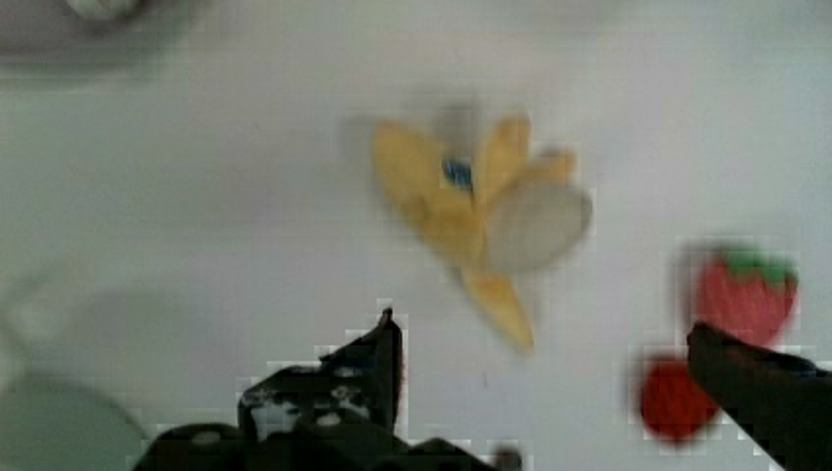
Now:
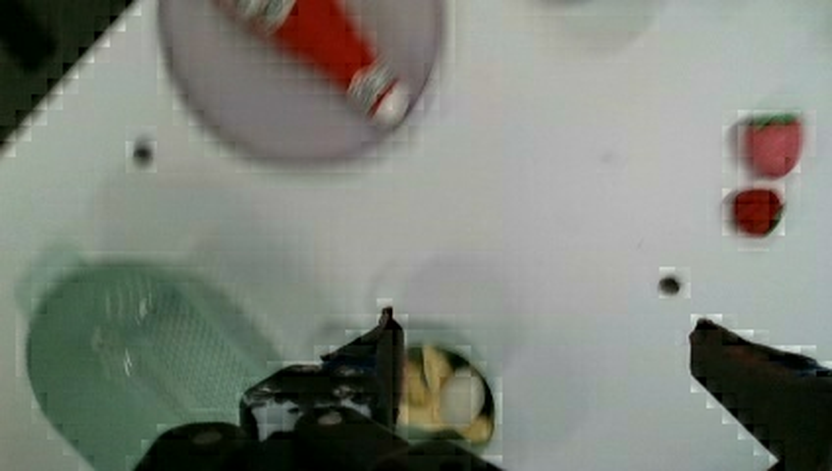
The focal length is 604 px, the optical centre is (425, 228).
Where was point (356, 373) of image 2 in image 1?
on the gripper
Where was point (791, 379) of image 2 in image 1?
on the gripper
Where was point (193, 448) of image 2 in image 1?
on the gripper
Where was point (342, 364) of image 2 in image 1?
on the gripper
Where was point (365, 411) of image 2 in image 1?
on the gripper
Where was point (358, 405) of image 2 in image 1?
on the gripper
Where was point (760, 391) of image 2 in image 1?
on the gripper
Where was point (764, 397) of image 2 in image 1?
on the gripper
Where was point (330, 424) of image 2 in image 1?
on the gripper
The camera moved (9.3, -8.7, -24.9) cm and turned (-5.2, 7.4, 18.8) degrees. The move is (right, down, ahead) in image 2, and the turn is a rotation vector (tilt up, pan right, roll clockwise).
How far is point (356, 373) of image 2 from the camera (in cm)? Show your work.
Match in image 1: it moves with the camera, so can't triangulate
Depth ≈ 12.2 cm
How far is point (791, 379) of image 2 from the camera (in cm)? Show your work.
Match in image 1: it moves with the camera, so can't triangulate
Depth ≈ 12.5 cm
